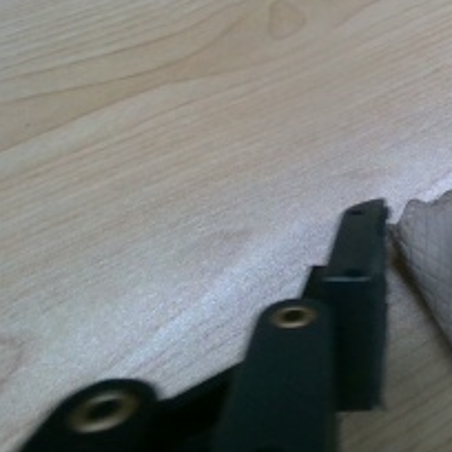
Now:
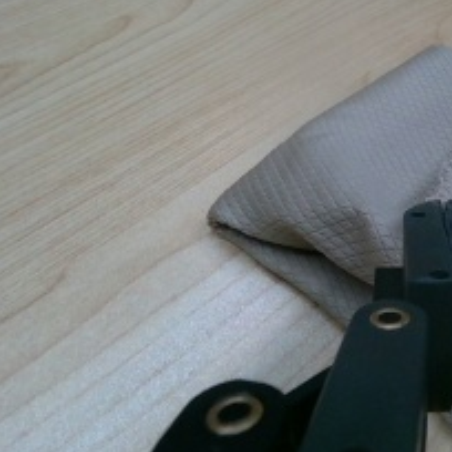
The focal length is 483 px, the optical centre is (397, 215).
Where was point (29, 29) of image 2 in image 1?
[390, 104]
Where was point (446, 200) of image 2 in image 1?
moved
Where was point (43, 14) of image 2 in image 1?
[407, 75]
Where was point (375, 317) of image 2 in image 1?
on the gripper
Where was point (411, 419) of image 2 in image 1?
on the gripper
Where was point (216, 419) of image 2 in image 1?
on the gripper
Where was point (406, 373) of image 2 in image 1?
on the gripper
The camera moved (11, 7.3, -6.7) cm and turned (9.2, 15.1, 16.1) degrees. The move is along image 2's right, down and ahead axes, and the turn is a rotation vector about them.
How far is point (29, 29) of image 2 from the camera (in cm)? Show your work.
Same point in image 1: (390, 104)
Lens distortion: small
Corrected for the turn = (390, 104) rotated by (-9.2, -15.1, -16.1) degrees = (241, 204)
Parallax in x = 241 - 29 = 212 px
Pixels from centre = 241 - 397 = -156 px
Depth = (focal length × move right - pixels from centre × move ahead) / parallax = (483 × 11 - (-156) × (-6.7)) / 212 = (5313 - 1045.2) / 212 = 4267.8 / 212 = 20.1 cm
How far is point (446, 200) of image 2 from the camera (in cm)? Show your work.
Same point in image 1: it moved, so can't triangulate
Depth ≈ 10.9 cm
